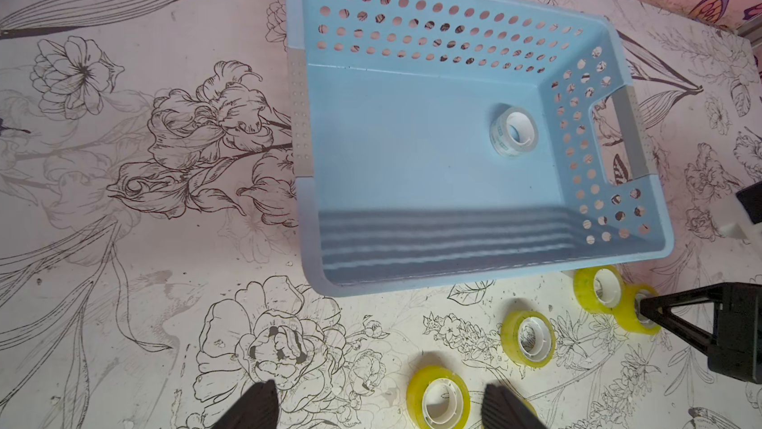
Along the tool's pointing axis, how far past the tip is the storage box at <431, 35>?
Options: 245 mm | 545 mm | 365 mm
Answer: 245 mm
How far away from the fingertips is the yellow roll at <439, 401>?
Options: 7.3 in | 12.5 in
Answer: 7.3 in
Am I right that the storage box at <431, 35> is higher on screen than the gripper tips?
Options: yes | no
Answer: yes
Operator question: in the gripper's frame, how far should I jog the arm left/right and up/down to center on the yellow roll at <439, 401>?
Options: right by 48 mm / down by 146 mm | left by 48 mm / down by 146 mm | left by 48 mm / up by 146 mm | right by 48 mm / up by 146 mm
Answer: right by 48 mm / down by 146 mm
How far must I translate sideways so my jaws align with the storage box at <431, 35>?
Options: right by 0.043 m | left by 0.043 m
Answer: right by 0.043 m
